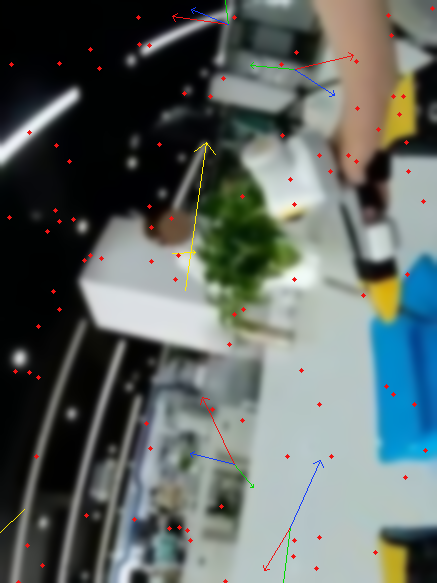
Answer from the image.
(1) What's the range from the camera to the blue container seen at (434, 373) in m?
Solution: 0.28
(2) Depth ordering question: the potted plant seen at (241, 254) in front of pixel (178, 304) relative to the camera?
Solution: yes
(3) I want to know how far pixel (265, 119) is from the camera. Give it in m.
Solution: 1.90
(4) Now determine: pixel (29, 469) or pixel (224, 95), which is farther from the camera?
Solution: pixel (224, 95)
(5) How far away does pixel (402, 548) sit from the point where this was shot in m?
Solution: 0.07
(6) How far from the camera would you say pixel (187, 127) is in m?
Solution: 1.87
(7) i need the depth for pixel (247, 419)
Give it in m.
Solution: 2.51
